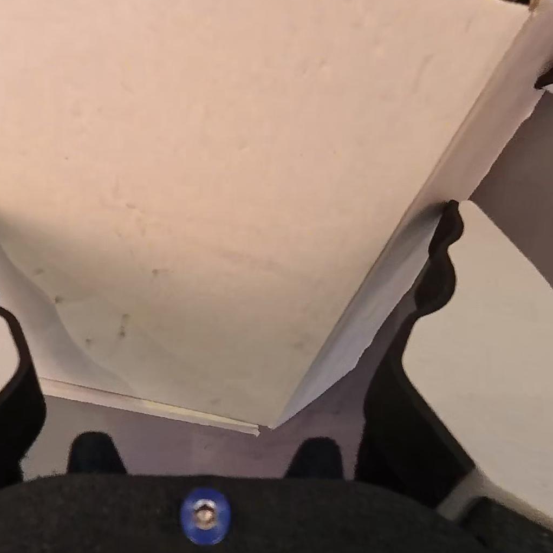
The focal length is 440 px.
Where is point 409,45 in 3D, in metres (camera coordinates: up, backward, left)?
(0.047, -0.086, -0.026)

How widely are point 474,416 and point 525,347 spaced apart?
20 mm

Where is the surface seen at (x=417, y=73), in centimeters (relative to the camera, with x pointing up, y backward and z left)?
(4.3, -9.0, -2.8)

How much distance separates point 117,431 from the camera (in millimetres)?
254

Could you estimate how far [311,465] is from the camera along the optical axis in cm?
6.4

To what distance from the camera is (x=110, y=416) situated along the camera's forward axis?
0.805 ft

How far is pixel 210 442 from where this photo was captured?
26.9 cm

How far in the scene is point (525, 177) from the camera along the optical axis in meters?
0.180

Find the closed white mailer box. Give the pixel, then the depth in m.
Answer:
(197,93), 0.088 m

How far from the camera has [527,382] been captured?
3.13 inches

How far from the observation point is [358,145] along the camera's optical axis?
0.099 metres

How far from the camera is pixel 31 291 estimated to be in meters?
0.119
